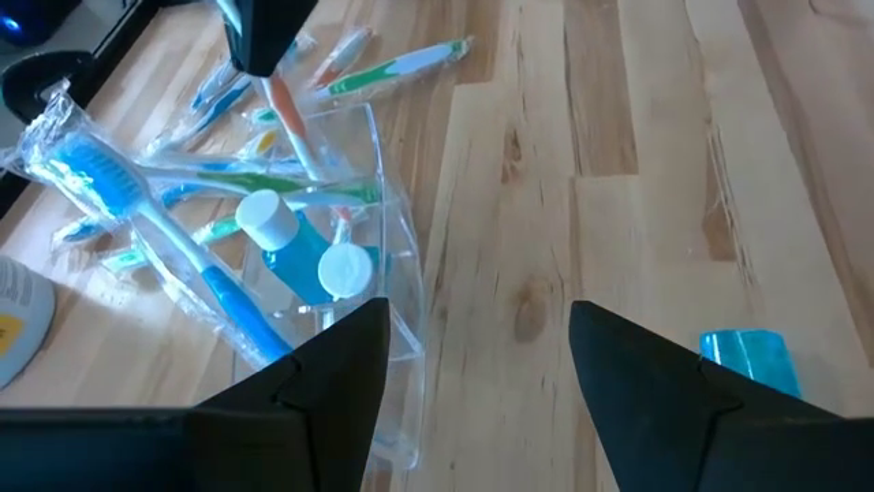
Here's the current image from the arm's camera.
Pushing the handle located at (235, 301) from its right side in the image, would it travel toward the edge or the middle of the photo?
The edge.
After exchanging the two side halves of this picture, would the left half contain the handle?
No.
